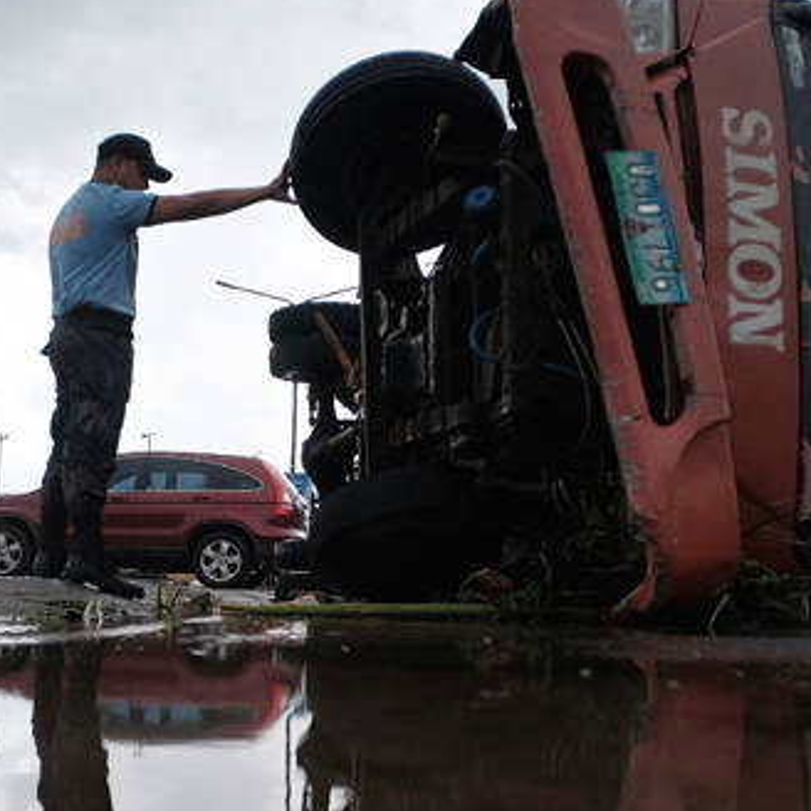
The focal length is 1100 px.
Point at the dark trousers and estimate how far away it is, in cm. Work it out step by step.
Pixel: (85, 421)
Endpoints: (77, 550), (97, 310)
Size in pixels = √((97 - 77)² + (550 - 310)²) = 241 px
True size ≈ 85.4 cm
Distance = focal length × true size / size in pixels = 1100 × 85.4 / 241 = 389.8 cm
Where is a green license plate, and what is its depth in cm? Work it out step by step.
Pixel: (646, 228)
Endpoints: (629, 152), (666, 305)
Size in pixels = √((666 - 629)² + (305 - 152)²) = 157 px
True size ≈ 40.0 cm
Distance = focal length × true size / size in pixels = 1100 × 40.0 / 157 = 280.3 cm
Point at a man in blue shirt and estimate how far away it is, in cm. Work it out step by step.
Pixel: (102, 342)
Endpoints: (53, 574), (142, 139)
Size in pixels = √((142 - 53)² + (574 - 139)²) = 444 px
True size ≈ 158.2 cm
Distance = focal length × true size / size in pixels = 1100 × 158.2 / 444 = 391.9 cm
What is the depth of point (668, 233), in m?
2.80
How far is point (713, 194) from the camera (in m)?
2.95
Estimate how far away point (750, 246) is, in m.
2.94
